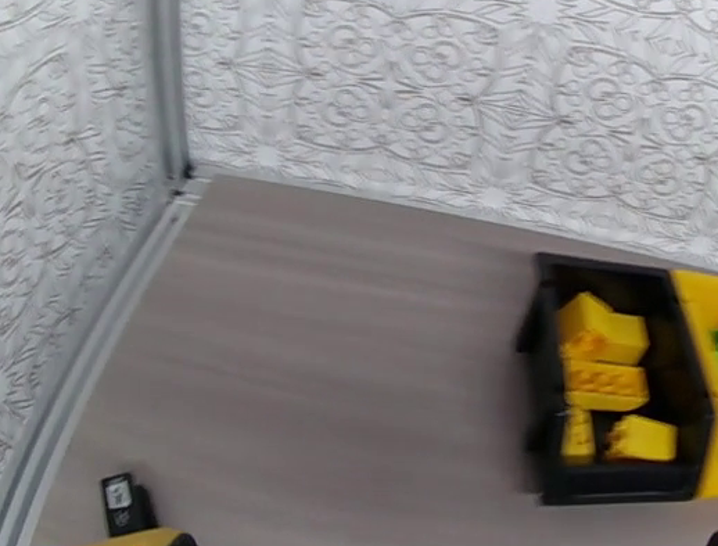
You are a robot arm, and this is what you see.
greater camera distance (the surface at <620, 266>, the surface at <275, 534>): the surface at <620, 266>
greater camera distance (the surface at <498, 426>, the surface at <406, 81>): the surface at <406, 81>
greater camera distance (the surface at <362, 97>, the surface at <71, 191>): the surface at <362, 97>
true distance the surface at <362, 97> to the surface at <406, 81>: 0.048 m
